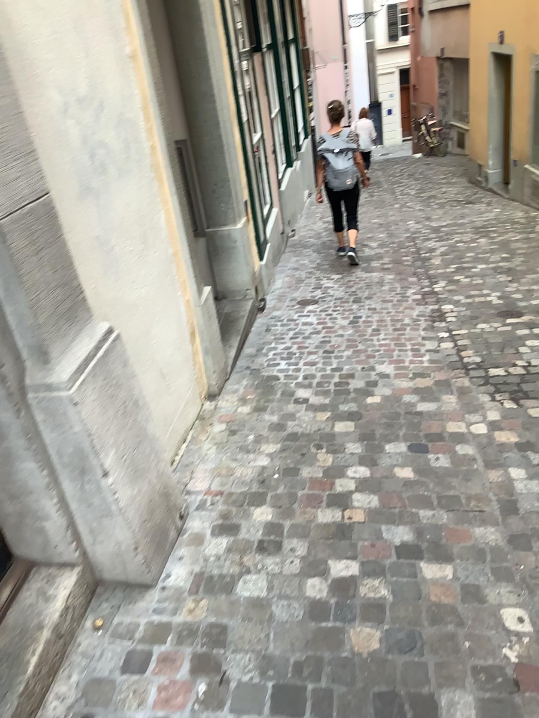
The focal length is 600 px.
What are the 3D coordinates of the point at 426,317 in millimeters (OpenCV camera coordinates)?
(1138, -246, 4293)

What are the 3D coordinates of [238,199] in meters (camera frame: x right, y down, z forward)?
(-0.22, -1.13, 4.43)

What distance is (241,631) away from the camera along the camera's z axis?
5.87 ft

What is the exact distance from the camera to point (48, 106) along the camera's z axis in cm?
177

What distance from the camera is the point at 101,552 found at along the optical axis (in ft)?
6.63

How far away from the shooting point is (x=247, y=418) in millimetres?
3090

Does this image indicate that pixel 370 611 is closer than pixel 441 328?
Yes

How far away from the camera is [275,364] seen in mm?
3709

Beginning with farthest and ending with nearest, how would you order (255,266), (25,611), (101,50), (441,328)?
(255,266)
(441,328)
(101,50)
(25,611)

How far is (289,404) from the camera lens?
3.20 m

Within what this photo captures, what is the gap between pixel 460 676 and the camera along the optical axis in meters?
1.62

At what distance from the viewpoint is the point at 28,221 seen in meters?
1.61

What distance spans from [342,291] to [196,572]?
10.9ft

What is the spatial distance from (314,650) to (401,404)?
161 cm

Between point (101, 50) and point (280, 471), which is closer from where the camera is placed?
point (101, 50)

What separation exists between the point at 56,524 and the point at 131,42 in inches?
73.4

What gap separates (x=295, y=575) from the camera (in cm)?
199

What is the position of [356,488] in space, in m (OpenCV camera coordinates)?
(0.36, 0.56, 2.44)

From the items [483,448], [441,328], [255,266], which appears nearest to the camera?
[483,448]

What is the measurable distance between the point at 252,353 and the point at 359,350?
691 mm

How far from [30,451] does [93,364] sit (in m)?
0.32

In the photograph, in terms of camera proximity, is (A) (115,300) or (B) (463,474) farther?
(B) (463,474)

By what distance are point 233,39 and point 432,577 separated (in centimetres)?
387
